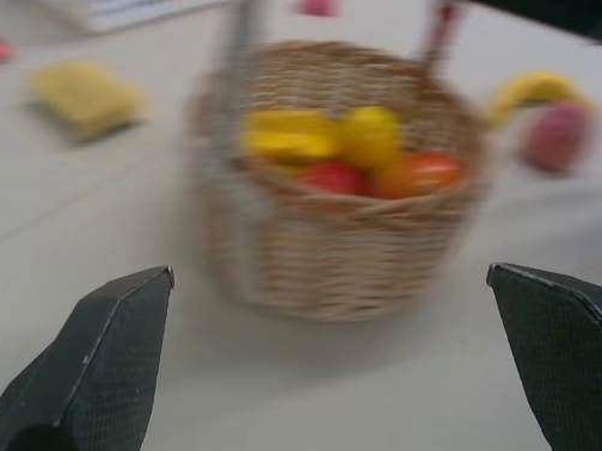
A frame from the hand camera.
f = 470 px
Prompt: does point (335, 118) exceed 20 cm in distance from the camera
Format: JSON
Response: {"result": true}

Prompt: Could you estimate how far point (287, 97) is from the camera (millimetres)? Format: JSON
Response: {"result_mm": 397}

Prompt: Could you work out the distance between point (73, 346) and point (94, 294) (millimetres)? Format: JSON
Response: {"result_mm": 14}

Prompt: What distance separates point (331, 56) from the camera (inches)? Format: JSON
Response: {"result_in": 14.9}

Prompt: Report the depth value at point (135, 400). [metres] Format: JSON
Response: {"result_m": 0.074}

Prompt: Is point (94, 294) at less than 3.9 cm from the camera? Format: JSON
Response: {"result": false}

